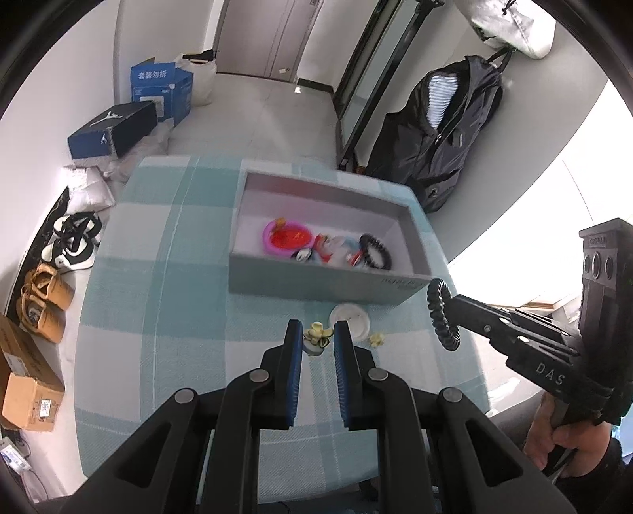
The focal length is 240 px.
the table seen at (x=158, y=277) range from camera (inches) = 7.5
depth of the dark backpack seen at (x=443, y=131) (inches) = 15.5
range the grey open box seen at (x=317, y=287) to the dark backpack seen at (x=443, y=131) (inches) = 17.4
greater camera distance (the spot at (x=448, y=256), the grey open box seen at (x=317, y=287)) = spot at (x=448, y=256)
